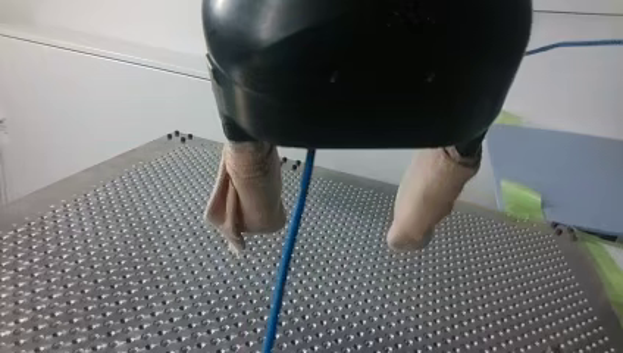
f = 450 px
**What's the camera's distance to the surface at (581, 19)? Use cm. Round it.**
123

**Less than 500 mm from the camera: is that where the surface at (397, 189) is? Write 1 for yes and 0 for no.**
0

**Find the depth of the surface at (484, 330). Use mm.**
507

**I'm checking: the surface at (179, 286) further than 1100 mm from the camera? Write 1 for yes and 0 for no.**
0

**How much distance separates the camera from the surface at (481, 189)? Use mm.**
1172

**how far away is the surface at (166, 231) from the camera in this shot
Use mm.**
589

